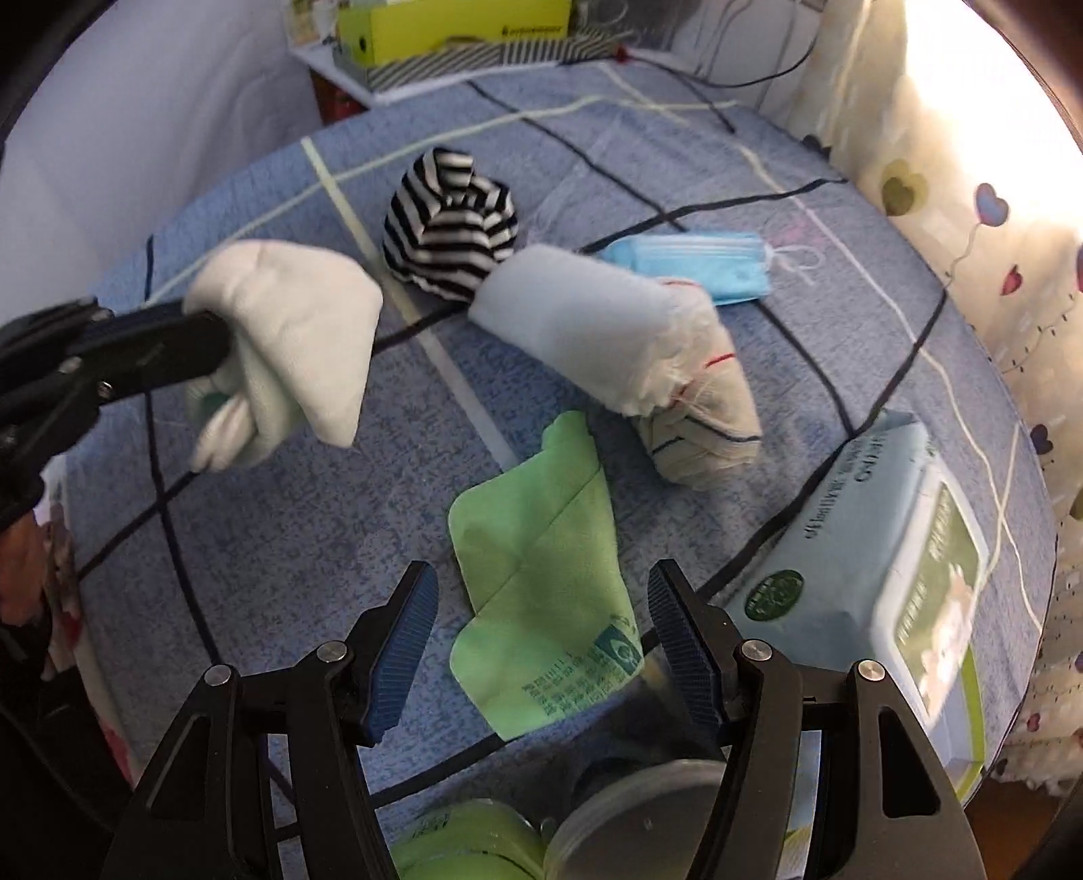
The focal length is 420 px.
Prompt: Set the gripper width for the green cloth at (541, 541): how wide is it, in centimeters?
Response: 5.5 cm

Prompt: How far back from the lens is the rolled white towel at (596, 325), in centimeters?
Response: 12.8 cm

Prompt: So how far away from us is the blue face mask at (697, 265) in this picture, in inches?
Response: 6.4 in

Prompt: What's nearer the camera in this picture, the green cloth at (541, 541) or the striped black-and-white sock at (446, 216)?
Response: the green cloth

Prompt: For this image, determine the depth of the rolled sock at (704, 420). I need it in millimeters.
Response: 129 mm

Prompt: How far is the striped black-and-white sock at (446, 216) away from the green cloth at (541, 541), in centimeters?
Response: 14.8 cm

